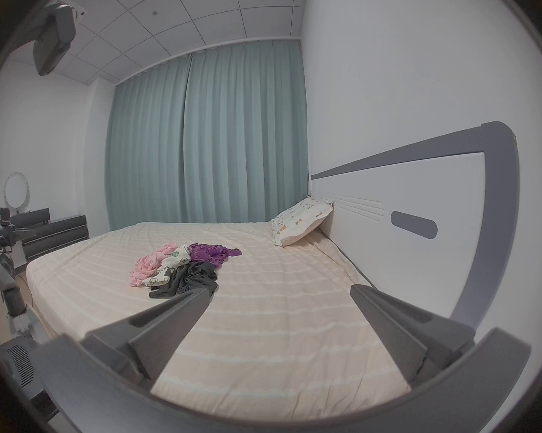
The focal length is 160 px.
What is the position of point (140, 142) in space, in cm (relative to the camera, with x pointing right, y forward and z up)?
(-195.4, 175.9, 108.1)

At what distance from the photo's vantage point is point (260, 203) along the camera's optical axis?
1865 mm

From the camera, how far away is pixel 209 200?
6.144 feet

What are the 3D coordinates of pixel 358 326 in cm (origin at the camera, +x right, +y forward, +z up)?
(22.1, 31.6, -28.6)

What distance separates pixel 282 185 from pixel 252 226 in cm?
70.9

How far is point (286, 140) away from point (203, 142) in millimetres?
1021

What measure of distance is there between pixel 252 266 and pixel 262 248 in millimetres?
202

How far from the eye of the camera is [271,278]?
59.6 cm

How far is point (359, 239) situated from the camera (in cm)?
56.4

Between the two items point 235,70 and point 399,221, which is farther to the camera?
point 235,70

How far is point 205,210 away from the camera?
1.898 metres

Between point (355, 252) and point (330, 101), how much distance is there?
921 millimetres

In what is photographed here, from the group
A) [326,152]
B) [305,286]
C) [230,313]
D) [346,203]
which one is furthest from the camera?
[326,152]

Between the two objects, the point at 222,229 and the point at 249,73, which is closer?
the point at 222,229

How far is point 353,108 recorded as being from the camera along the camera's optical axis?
1.774ft

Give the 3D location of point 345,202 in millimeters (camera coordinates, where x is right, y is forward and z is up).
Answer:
(355, 690, 66)

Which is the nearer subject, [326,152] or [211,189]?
[326,152]

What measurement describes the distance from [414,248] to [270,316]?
41.3 cm

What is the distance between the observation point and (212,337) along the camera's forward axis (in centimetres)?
31.8

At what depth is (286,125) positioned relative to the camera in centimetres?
168.6

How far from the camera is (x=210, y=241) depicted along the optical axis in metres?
1.022

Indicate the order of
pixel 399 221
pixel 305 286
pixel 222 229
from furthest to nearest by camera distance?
pixel 222 229
pixel 305 286
pixel 399 221

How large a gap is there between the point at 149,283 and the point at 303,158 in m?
1.812
